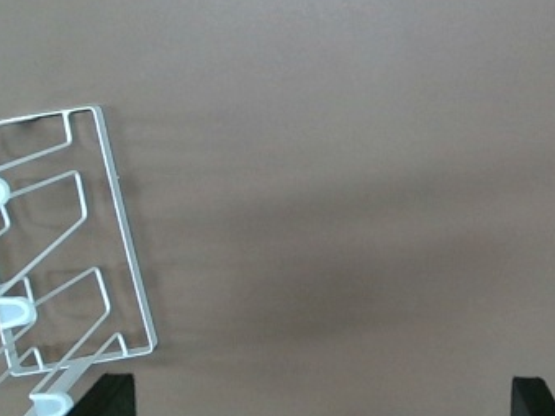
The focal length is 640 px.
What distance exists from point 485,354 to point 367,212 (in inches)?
6.83

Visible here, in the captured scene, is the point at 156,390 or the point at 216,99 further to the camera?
the point at 156,390

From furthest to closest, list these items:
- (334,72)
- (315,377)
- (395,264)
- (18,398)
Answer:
1. (18,398)
2. (315,377)
3. (395,264)
4. (334,72)

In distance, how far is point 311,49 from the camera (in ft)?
1.72

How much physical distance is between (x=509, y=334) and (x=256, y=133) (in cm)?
29.3

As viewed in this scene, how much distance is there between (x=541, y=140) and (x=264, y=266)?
0.27m

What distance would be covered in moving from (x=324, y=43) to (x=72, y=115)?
0.23 m

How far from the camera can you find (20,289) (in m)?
0.61

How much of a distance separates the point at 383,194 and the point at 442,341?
149 mm

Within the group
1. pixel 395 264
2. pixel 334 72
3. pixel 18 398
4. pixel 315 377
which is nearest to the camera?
pixel 334 72

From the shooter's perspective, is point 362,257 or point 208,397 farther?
point 208,397

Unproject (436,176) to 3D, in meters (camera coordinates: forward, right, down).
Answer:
(0.539, 0.138, -0.028)

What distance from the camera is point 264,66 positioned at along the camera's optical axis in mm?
534

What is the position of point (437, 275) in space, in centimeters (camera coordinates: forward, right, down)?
(56.3, 14.4, 6.1)

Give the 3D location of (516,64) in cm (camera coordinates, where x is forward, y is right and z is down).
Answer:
(50.6, 20.1, -12.0)

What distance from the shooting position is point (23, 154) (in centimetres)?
58.1

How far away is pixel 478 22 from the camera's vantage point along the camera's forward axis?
50.1 cm

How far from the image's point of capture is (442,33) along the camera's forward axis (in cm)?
50.8

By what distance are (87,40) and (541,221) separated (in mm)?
420

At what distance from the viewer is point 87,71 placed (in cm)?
55.5

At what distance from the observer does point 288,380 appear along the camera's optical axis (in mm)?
606

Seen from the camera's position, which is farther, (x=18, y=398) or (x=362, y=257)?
(x=18, y=398)

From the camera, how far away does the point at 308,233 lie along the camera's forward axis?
567 millimetres
